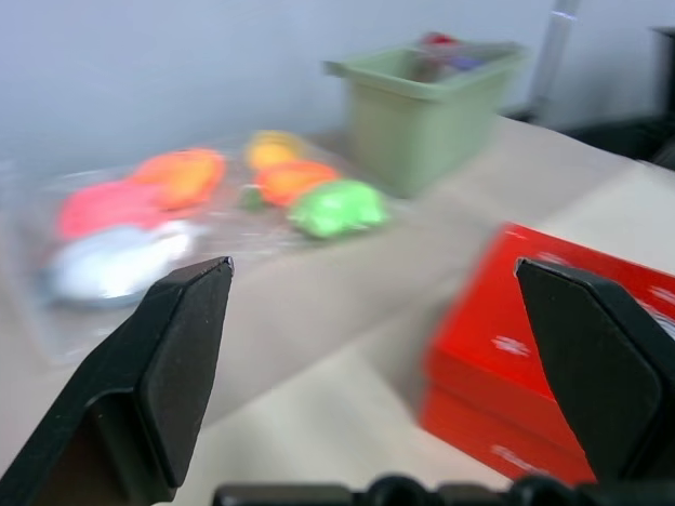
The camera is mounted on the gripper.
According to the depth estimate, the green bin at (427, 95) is 429 mm from the camera.
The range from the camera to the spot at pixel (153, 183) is 467 mm.
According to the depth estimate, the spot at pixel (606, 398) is 70 mm from the camera.
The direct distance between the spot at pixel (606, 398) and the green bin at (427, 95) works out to 407 mm.
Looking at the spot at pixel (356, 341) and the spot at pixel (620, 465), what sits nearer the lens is the spot at pixel (620, 465).
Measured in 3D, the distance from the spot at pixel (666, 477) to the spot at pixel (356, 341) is 275 mm.
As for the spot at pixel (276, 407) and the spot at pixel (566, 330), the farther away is the spot at pixel (276, 407).
